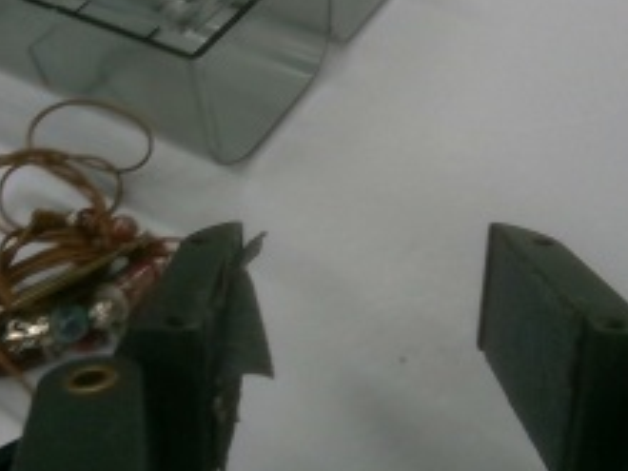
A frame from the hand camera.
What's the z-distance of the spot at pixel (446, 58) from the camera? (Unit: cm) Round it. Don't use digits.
Twenty centimetres.

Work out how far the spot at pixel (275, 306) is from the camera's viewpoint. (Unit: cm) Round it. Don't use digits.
Fifteen centimetres.

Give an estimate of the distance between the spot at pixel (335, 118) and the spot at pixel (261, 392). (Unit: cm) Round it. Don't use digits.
Nine centimetres.

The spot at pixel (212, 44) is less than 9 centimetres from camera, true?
No.

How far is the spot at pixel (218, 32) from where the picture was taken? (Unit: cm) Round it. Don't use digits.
Fifteen centimetres.

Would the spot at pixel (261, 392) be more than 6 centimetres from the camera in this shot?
Yes.

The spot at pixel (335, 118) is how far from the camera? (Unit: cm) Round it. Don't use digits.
Nineteen centimetres.

